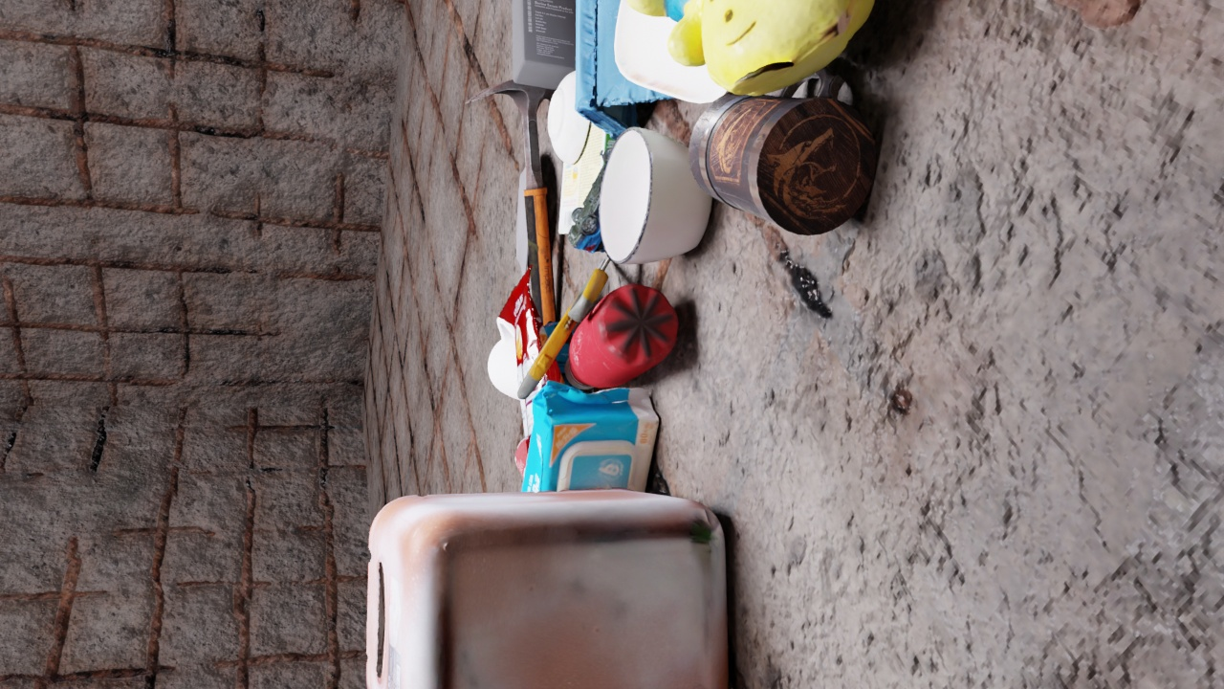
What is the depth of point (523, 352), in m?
0.92
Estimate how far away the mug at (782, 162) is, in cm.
56.2
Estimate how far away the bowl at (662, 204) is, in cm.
75.0
